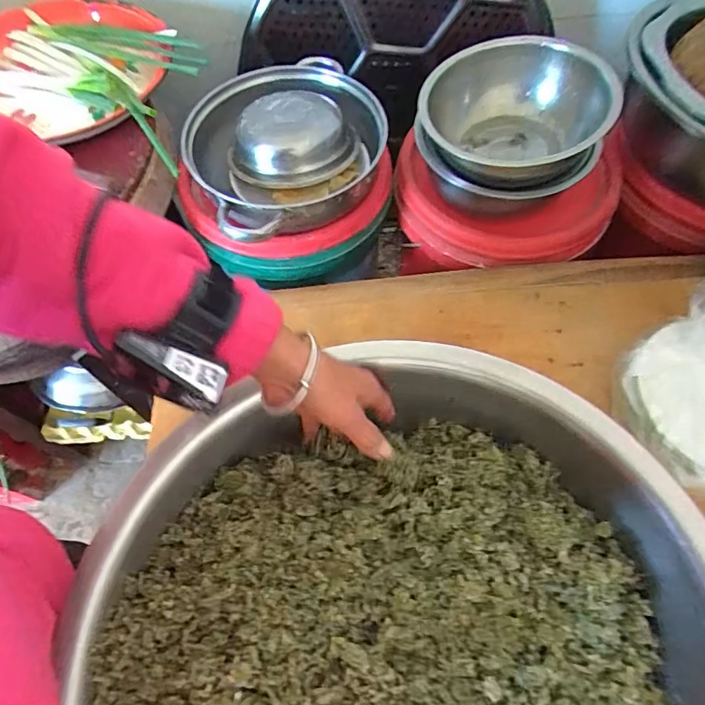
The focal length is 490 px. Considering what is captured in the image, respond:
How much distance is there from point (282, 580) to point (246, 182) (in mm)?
492

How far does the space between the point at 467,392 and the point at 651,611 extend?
0.717 feet

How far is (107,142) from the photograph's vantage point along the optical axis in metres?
0.660

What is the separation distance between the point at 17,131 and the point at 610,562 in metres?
0.496

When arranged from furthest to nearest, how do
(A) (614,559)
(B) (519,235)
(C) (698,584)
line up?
(B) (519,235) > (A) (614,559) > (C) (698,584)

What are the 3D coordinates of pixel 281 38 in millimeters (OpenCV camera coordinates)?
(-121, -533, 829)

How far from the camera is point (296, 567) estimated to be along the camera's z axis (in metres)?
0.383

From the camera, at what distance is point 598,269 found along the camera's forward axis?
62.3 centimetres

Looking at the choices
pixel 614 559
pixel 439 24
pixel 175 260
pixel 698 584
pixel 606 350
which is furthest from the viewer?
pixel 439 24

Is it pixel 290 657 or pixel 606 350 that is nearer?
pixel 290 657

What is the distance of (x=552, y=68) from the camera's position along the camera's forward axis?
0.599 metres

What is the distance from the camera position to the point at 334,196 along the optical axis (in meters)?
0.589

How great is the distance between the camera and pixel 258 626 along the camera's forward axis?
34.9 cm

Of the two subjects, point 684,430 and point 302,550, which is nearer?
point 302,550

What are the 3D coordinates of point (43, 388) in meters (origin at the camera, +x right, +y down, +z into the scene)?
(-0.637, 0.075, 1.006)

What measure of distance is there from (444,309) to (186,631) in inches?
16.84

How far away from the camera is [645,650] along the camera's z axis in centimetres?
37.6

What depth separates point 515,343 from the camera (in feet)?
1.925

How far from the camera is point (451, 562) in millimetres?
382

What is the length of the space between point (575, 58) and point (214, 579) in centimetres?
68.4

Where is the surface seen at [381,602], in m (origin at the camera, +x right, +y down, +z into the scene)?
(0.022, 0.191, 0.374)

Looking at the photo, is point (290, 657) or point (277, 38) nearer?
point (290, 657)

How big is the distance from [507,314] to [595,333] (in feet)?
0.343
